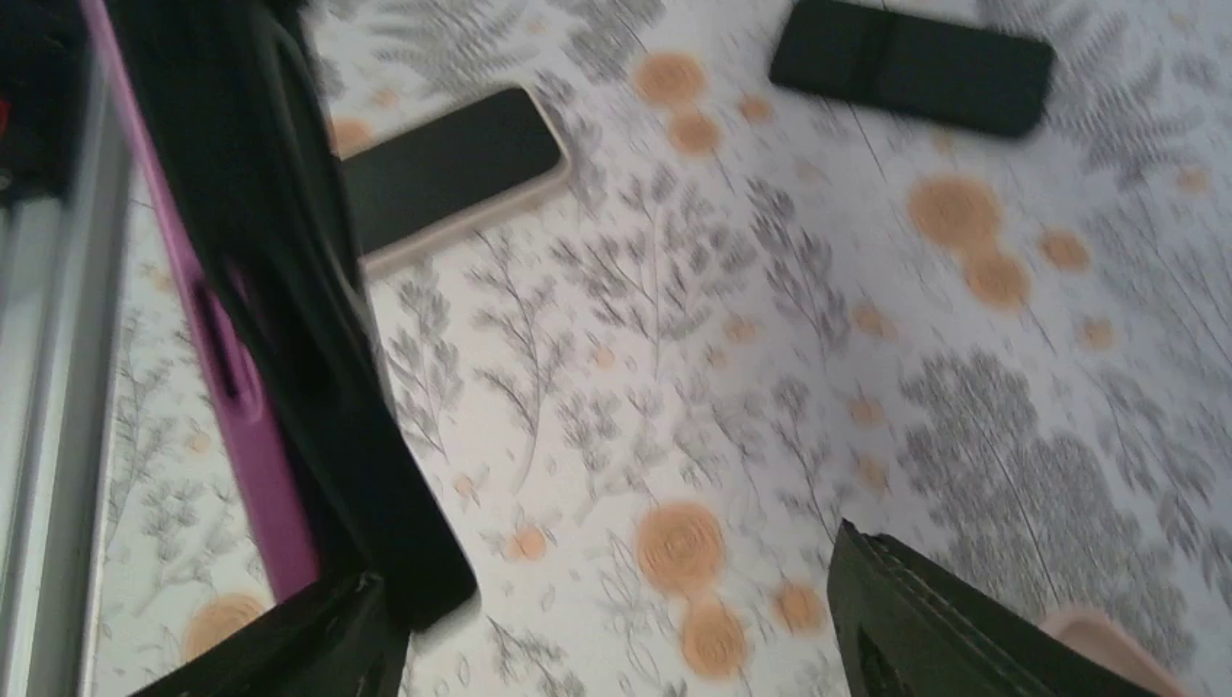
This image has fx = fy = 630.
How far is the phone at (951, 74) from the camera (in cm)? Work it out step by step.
Actual size: about 14.5 cm
Edge pixels: (780, 40), (1047, 93)
Apparent size = sqrt((1047 - 780)^2 + (93 - 40)^2) = 272 px
Distance from the camera = focal length * actual size / apparent size = 630 * 14.5 / 272 = 33.6 cm
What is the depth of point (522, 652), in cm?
26.3
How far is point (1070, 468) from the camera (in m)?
0.28
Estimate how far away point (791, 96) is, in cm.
35.2
